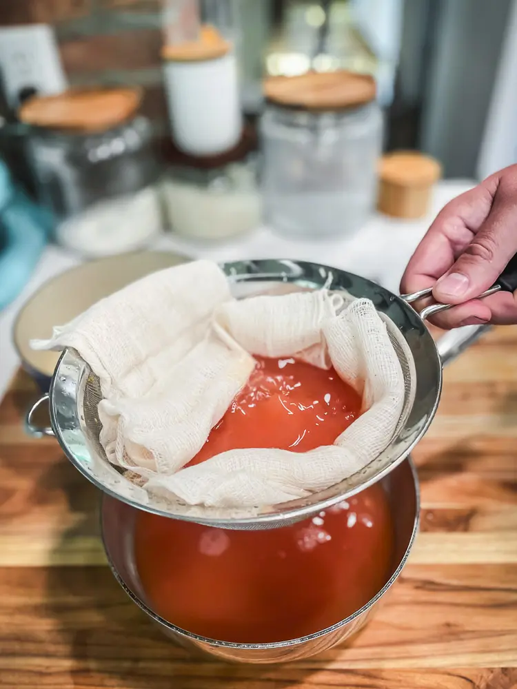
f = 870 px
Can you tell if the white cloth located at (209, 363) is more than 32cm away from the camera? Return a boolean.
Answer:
True
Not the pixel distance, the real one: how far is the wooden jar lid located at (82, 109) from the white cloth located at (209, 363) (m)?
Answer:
It's about 0.339m.
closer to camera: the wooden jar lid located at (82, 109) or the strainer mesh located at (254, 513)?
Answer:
The strainer mesh is nearer.
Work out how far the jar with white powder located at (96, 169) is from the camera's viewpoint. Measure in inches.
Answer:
I'd say 31.6in.
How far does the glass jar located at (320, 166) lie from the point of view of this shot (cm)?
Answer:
Around 82.3cm.
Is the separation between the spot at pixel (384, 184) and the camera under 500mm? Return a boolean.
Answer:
False
